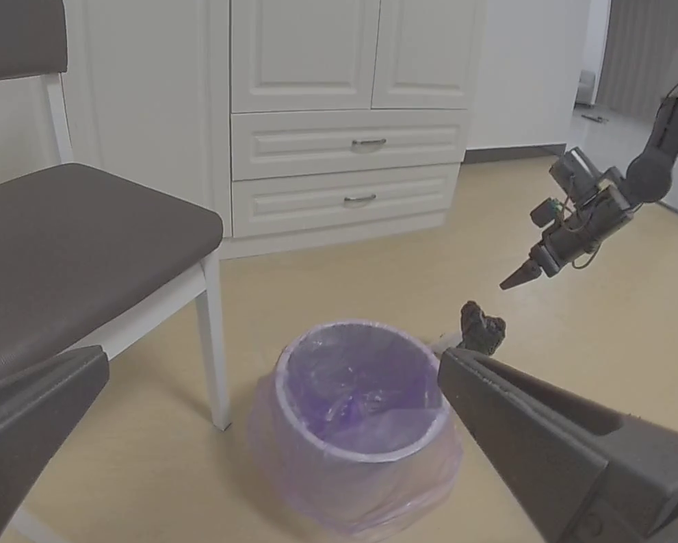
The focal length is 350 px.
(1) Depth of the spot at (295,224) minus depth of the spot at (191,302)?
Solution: The range offset of the spot at (295,224) beyond the spot at (191,302) is 184 millimetres.
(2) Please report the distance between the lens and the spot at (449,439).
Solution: The picture puts the spot at (449,439) at a depth of 440 millimetres.
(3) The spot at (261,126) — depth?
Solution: In this image, the depth of the spot at (261,126) is roughly 822 millimetres.
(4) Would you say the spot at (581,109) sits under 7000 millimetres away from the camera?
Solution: yep
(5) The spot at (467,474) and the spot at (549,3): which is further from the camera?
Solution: Between the spot at (467,474) and the spot at (549,3), the one lying at greater depth is the spot at (549,3).
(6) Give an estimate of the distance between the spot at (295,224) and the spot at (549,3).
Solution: The distance of the spot at (295,224) from the spot at (549,3) is about 2075 millimetres.
